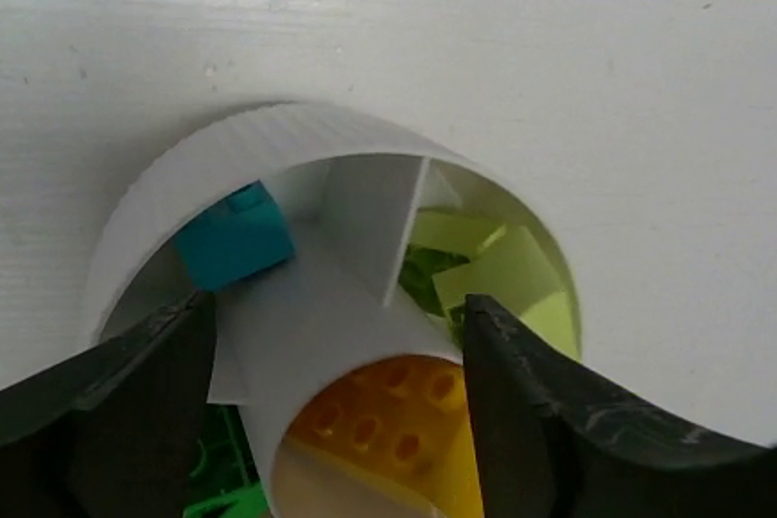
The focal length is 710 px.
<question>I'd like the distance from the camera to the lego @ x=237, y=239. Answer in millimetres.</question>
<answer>212 mm</answer>
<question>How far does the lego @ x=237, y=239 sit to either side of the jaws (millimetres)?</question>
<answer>Left by 32 mm</answer>
